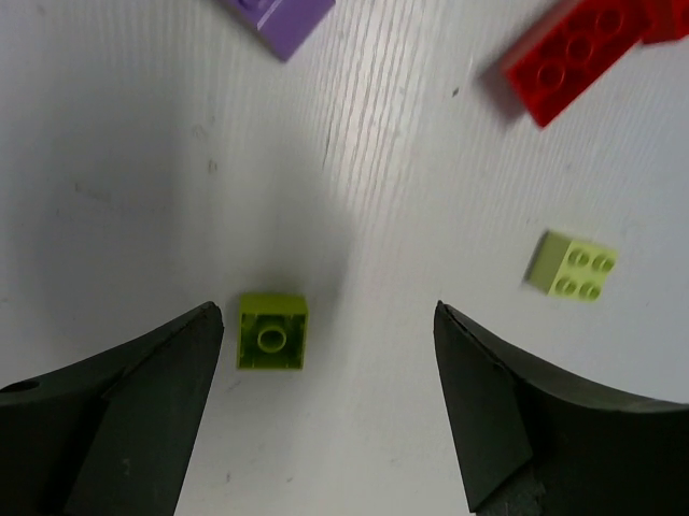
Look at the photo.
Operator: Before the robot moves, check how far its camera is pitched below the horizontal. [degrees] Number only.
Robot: 67
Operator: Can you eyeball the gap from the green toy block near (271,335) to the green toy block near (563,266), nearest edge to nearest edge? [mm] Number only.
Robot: 125
